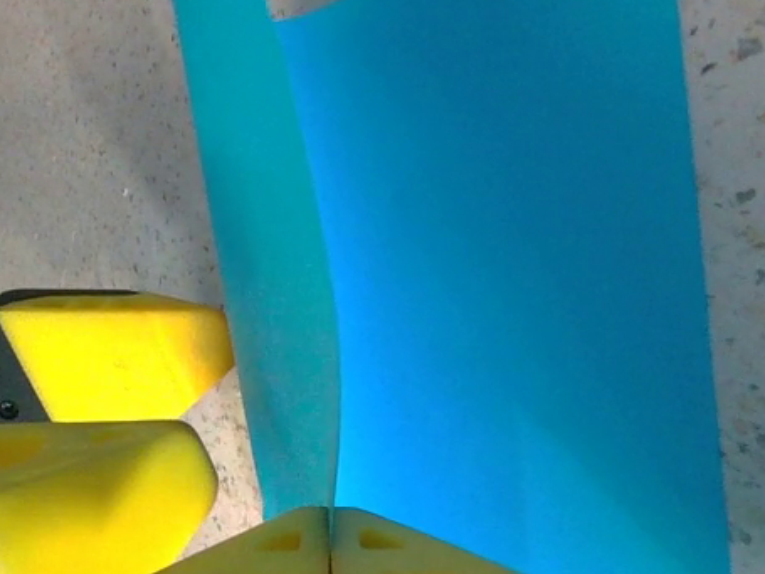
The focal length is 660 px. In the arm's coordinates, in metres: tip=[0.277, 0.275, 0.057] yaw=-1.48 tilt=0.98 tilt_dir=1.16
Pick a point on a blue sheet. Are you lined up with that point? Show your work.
Blue sheet: at (490, 98)
Where the gripper would land if it went straight down: (534, 475)
Gap right in the image ≈ -0.008 m
Gap up in the image ≈ 0.070 m
Image right, in the arm's axes = (cos(yaw), sin(yaw)) = (cos(-1.48), sin(-1.48)) = (0.091, -0.996)
Image up, in the arm's axes = (-sin(yaw), cos(yaw)) = (0.996, 0.091)
Move = gap right × image right + gap up × image up = -0.008 × (0.091, -0.996) + 0.070 × (0.996, 0.091) = (0.069, 0.014) m
Goal = tip + move = (0.277, 0.275) + (0.069, 0.014) = (0.346, 0.289) m
Length of the move = √(0.069² + 0.014²) = 0.070 m
Lined up (within 0.02 m)? 0.070 ≥ 0.02, so no
